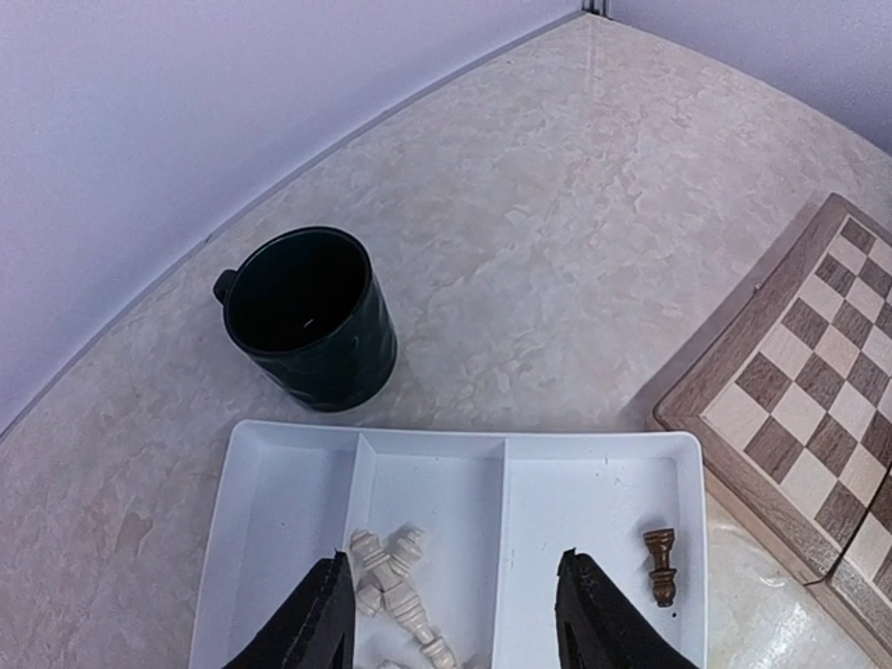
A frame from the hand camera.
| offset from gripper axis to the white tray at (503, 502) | Right: 1.1 in, down: 4.1 in |
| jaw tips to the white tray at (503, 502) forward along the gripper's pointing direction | 4.9 in |
